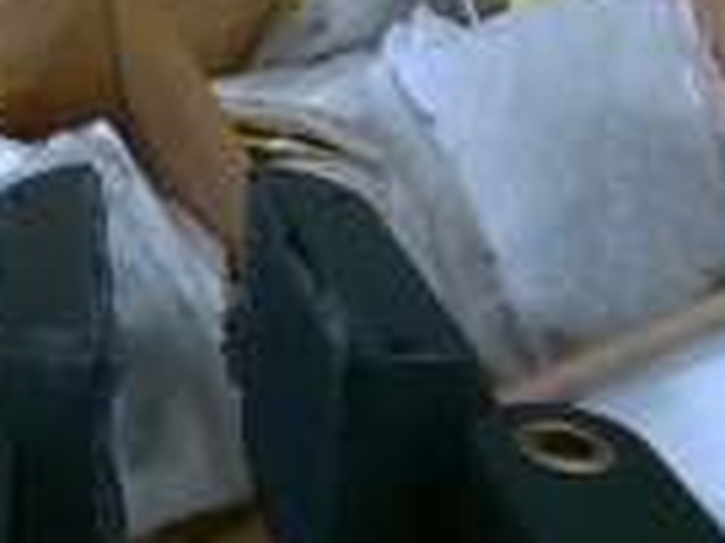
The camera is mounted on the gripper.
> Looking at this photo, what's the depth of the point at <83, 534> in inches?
Estimated at 2.9 in.
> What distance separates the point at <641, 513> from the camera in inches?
Approximately 2.7 in.
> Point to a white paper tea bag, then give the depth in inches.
<153, 319>, 4.2 in
